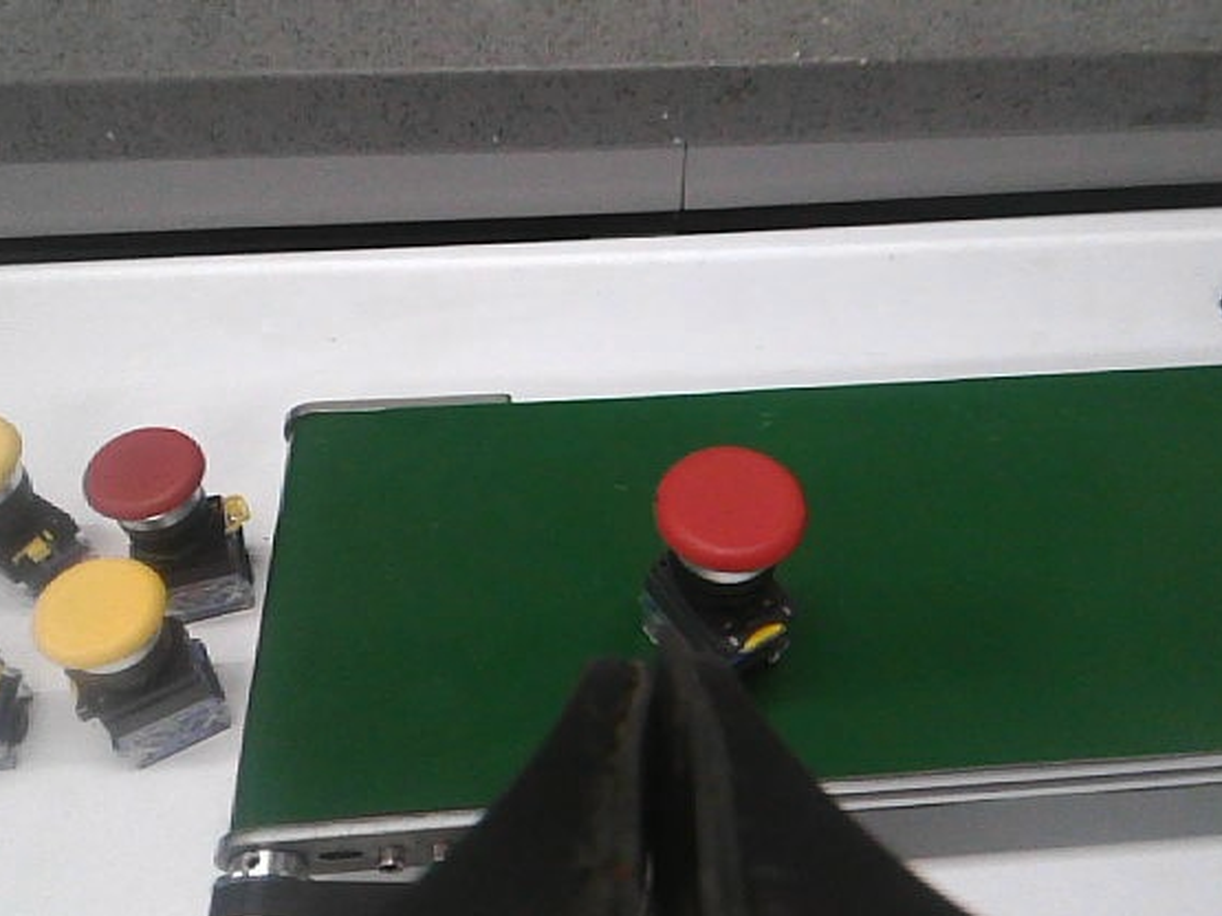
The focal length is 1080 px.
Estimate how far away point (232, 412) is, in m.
0.47
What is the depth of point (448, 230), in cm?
54.3
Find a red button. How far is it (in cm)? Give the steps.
Pixel: (729, 507)
Edge pixels: (657, 509), (804, 509)
Size in pixels = 804 - 657 = 147 px
Actual size ~ 3.8 cm
Distance = focal length * actual size / size in pixels = 1080 * 3.8 / 147 = 27.9 cm
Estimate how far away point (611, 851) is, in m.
0.08
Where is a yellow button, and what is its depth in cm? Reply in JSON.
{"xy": [100, 615], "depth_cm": 32.2}
